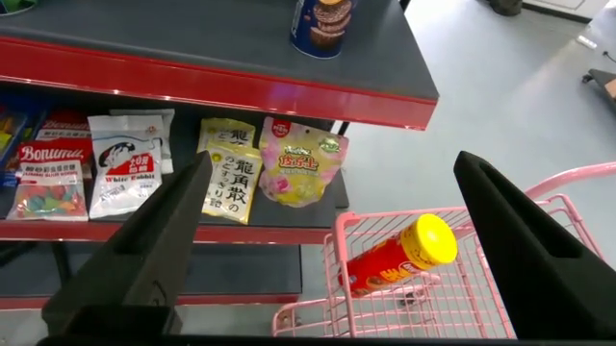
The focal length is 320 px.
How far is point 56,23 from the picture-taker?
1.014 feet

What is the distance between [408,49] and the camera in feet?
1.445

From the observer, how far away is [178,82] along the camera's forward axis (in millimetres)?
334

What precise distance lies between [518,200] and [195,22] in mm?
381

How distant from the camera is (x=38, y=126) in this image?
2.211 ft

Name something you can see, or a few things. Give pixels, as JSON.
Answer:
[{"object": "pink cart", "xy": [568, 181]}]

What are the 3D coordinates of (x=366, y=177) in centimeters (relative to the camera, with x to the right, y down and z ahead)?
(28.9, 1.1, 155.2)

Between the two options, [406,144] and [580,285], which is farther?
[406,144]

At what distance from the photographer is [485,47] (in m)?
2.488

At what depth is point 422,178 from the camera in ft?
5.376

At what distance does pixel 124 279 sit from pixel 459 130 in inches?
83.50

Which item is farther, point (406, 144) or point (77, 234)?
point (406, 144)

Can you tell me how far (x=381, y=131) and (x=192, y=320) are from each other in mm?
1283

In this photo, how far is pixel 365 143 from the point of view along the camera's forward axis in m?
1.663

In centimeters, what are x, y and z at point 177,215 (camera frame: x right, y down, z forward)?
(-3.7, 1.2, 9.0)

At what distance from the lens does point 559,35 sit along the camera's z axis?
2.908 m

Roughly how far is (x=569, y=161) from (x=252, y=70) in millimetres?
2472

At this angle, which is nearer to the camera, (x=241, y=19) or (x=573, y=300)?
(x=573, y=300)
